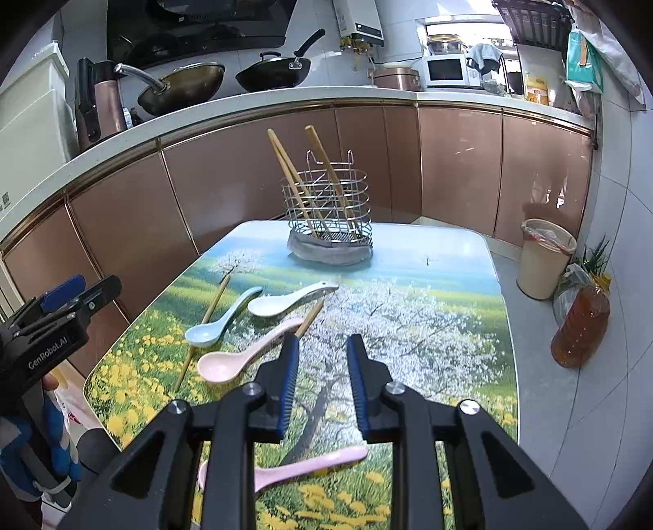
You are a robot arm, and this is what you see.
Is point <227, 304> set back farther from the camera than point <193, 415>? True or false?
True
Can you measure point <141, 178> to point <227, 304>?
Approx. 0.372 m
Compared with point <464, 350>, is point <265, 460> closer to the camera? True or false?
True
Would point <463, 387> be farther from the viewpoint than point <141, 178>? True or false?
False
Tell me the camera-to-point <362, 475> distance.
Approx. 0.159 m
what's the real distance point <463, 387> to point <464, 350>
Approx. 0.049 m
